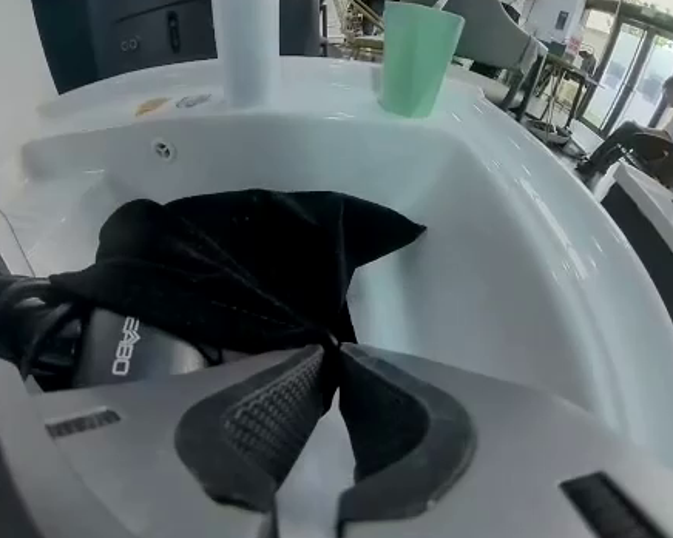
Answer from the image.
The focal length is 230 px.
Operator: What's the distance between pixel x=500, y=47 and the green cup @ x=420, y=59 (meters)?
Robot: I'd say 0.567m.
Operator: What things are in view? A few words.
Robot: Gripper, white basin, black cloth, two cups, cable, chairs
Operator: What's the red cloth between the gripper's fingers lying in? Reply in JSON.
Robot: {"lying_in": "white basin", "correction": "the cloth is black, not red"}
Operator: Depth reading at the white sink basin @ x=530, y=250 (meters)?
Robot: Looks like 0.109m.
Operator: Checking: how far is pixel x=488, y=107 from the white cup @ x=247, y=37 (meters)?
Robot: Roughly 0.247m in a straight line.
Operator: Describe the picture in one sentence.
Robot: A gripper with dark fingers pinches a black cloth in a glossy white basin, with cups on the rim and a bright room behind.
